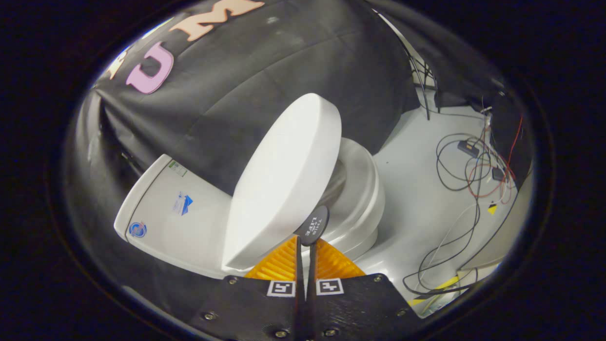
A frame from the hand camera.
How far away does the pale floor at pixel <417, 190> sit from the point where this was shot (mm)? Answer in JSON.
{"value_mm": 519}
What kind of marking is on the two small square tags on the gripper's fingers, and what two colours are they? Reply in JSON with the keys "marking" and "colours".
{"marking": "black-and-white fiducial marker", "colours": ["black", "white"]}
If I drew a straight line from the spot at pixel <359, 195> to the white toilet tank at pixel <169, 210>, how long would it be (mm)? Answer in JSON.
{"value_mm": 406}
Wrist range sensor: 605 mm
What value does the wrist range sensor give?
The wrist range sensor reads 605 mm.
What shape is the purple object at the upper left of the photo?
It is shaped like the letter U.
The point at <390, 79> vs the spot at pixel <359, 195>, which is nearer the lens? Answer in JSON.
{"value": "spot at pixel <359, 195>"}
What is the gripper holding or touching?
The gripper appears to be touching the raised white toilet lid at its lower edge.
